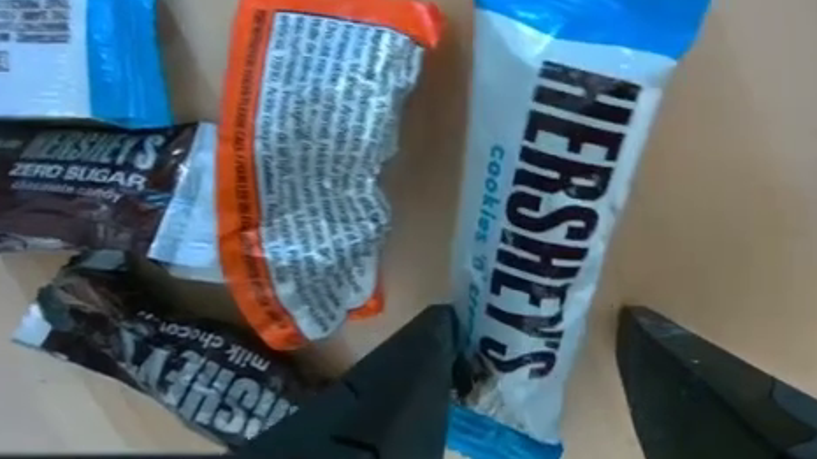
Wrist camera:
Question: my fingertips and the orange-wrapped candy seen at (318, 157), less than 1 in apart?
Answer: No

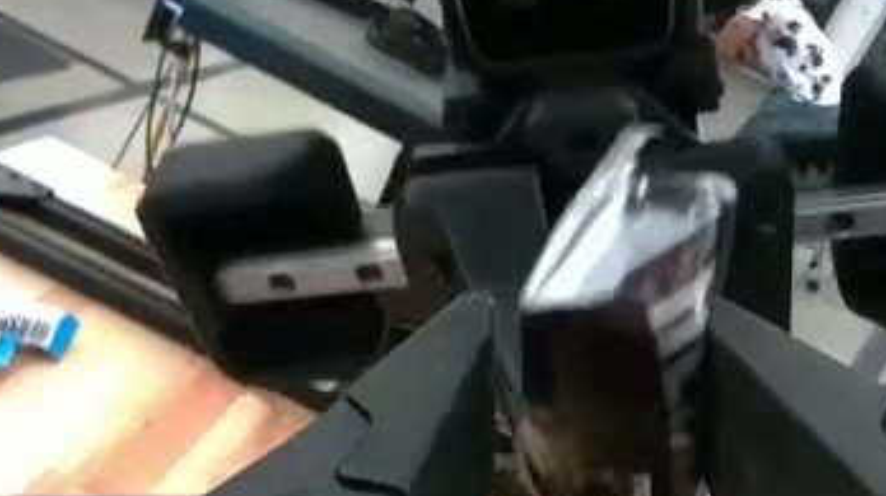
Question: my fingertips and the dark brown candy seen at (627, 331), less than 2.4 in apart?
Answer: Yes

